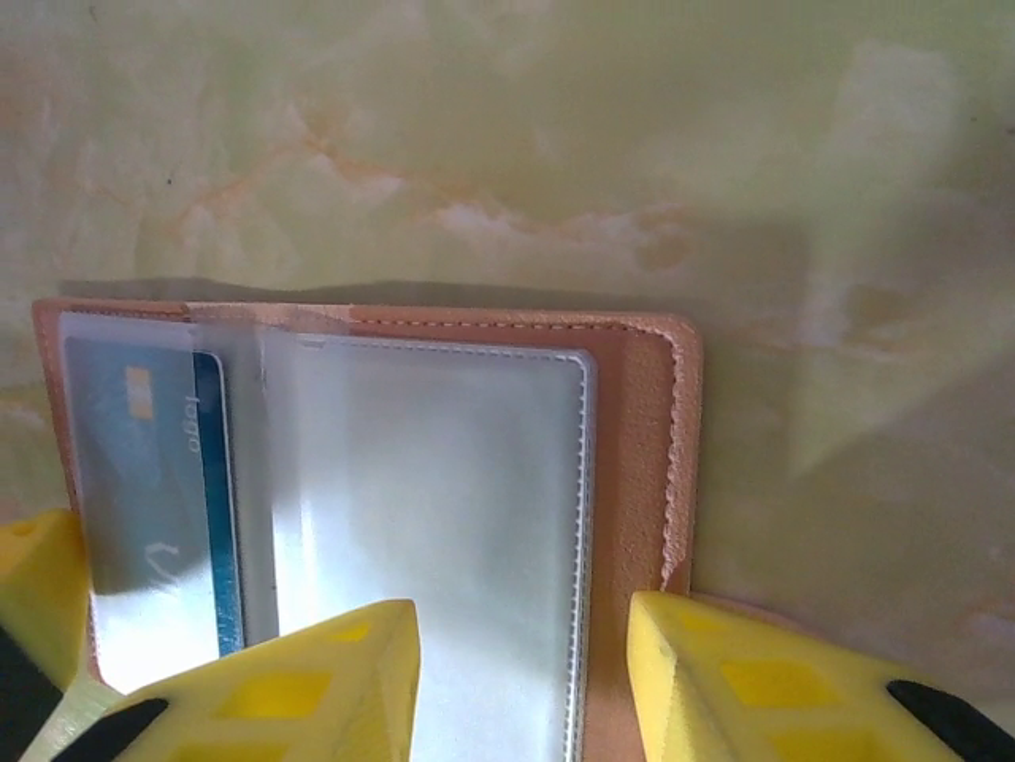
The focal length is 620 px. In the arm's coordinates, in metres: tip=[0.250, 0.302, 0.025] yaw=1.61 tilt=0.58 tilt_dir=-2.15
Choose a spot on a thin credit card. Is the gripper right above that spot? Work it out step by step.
Thin credit card: at (146, 404)
Where the gripper would land: (549, 598)
Error right in the image ~ -0.091 m
Error up in the image ~ 0.030 m
Image right, in the arm's axes = (cos(yaw), sin(yaw)) = (cos(1.61), sin(1.61)) = (-0.039, 0.999)
Image up, in the arm's axes = (-sin(yaw), cos(yaw)) = (-0.999, -0.039)
Move = error right * image right + error up * image up = -0.091 * (-0.039, 0.999) + 0.030 * (-0.999, -0.039) = (-0.026, -0.092) m
Target = tip + move = (0.250, 0.302) + (-0.026, -0.092) = (0.224, 0.210) m
Length of the move = sqrt((-0.026)**2 + (-0.092)**2) = 0.096 m
Lined up (within 0.02 m)? 0.096 >= 0.02, so no
